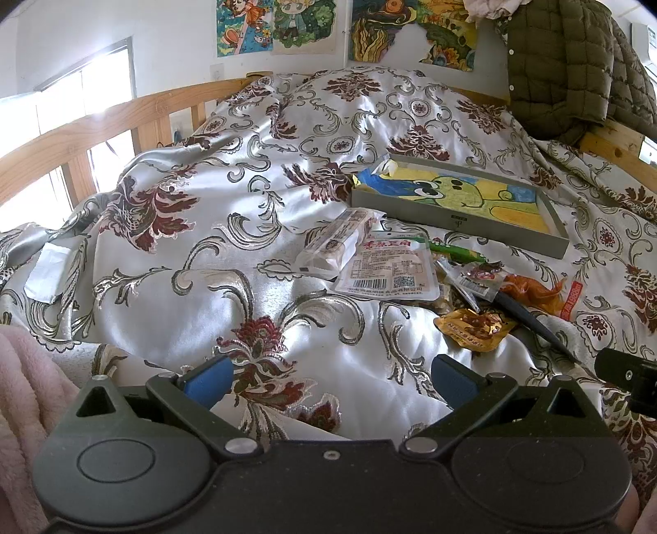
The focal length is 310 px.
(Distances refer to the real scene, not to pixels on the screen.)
the point at (449, 205) distance from the point at (234, 295): 42 centimeters
farther from lens, the point at (505, 109) or the point at (394, 275): The point at (505, 109)
sensor-to-point at (318, 334) distance: 25 centimeters
depth difference (the point at (412, 314) farther than the point at (188, 389)): 17 centimeters
the point at (234, 295) depth (from camera): 23 centimeters
viewer distance to the point at (449, 205): 50 centimeters
range the point at (318, 334) to the point at (394, 275): 10 centimeters
